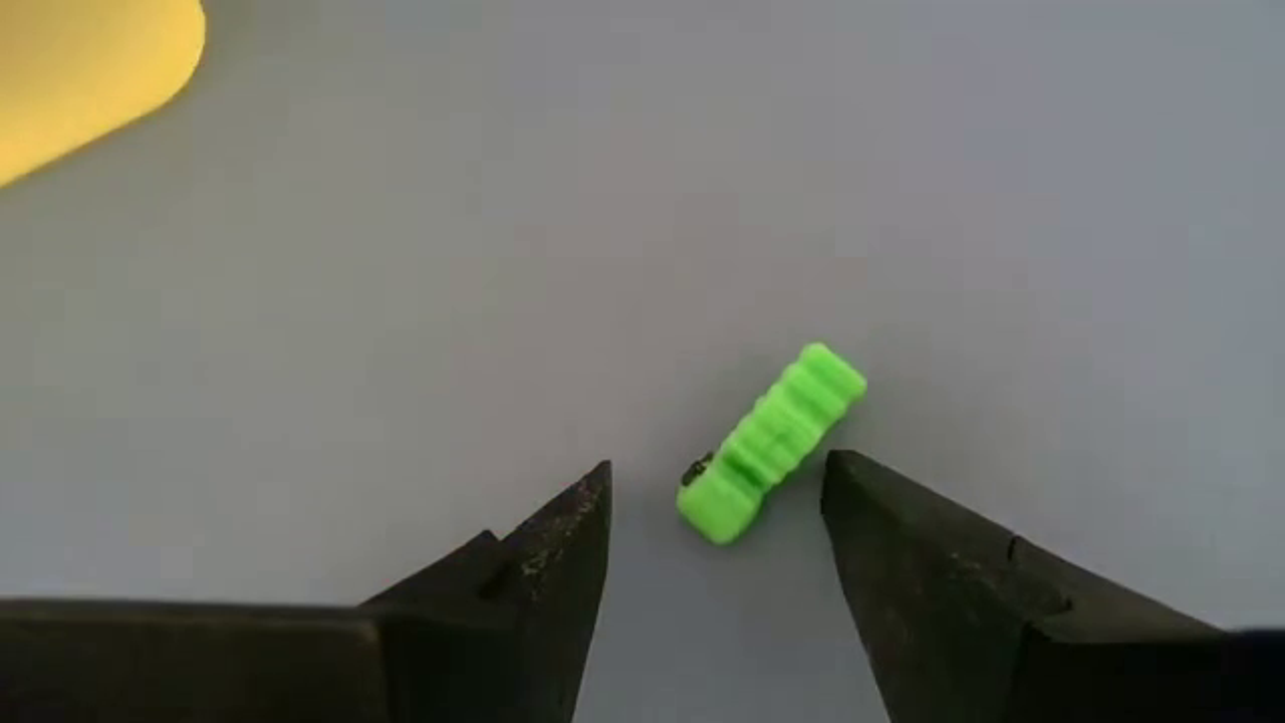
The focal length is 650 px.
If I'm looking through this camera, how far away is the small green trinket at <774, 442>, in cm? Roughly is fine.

10

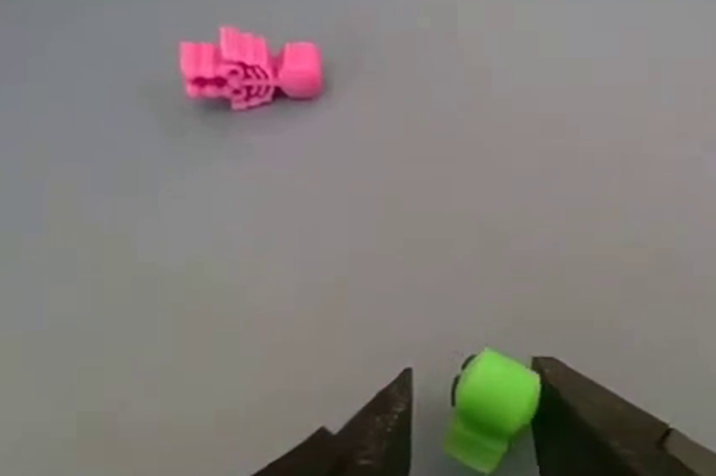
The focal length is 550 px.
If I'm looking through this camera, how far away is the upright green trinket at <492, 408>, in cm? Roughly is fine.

9

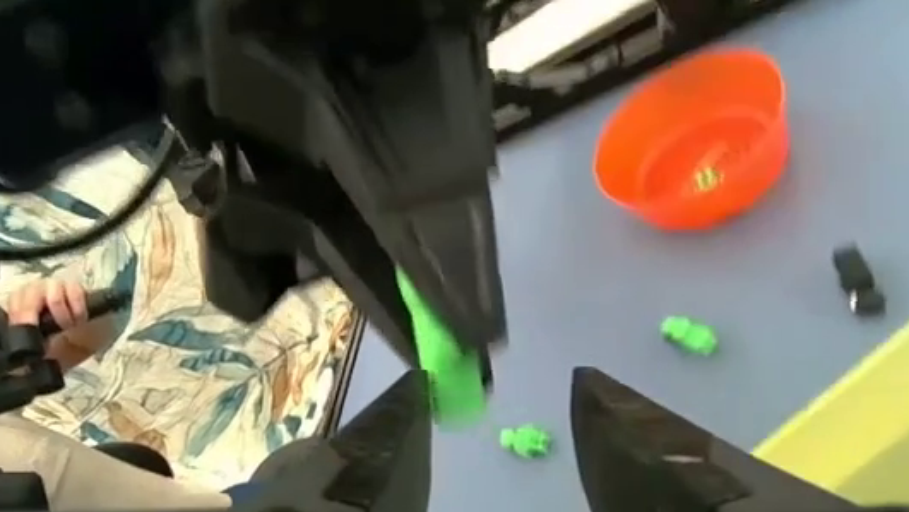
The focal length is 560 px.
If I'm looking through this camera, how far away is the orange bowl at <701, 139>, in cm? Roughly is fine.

38

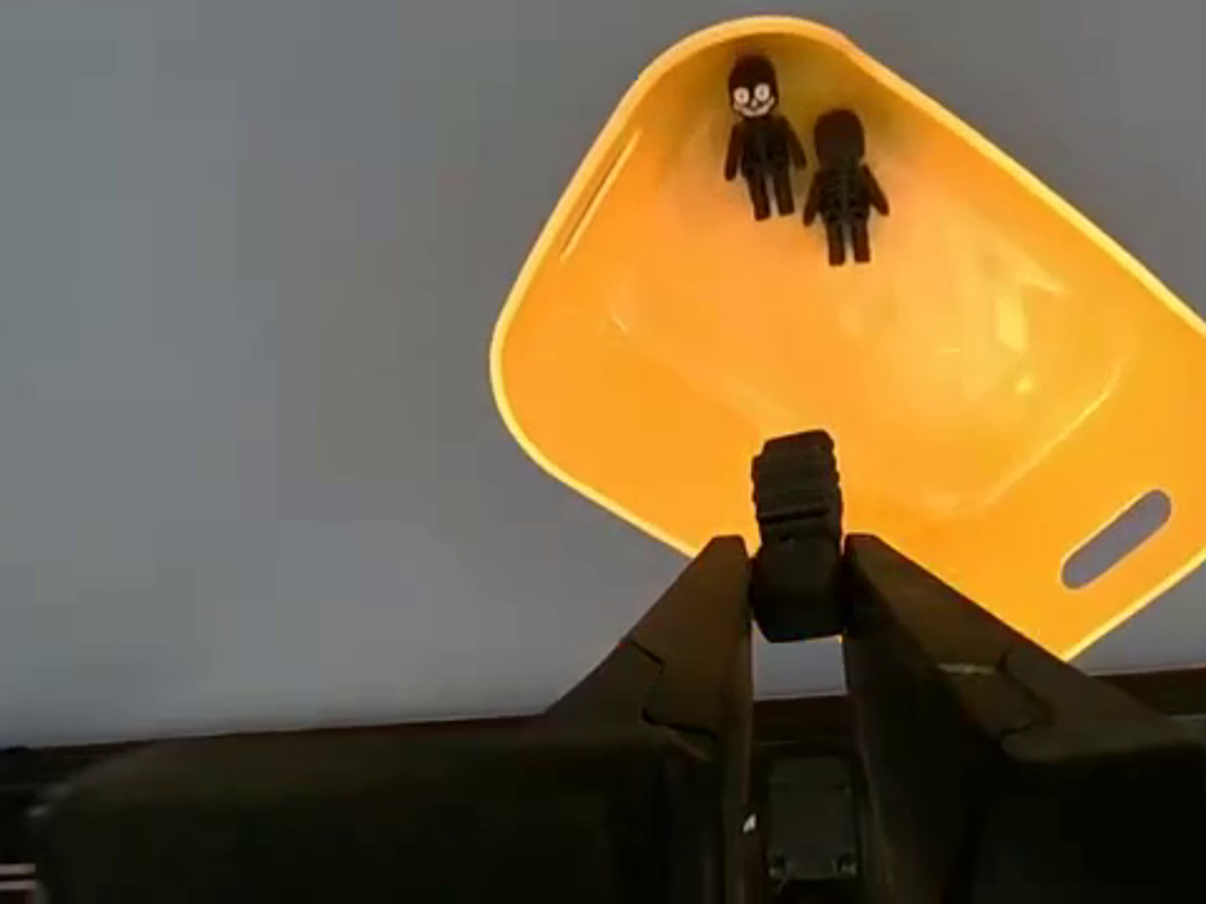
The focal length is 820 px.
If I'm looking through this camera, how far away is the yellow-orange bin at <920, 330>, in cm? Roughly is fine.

22

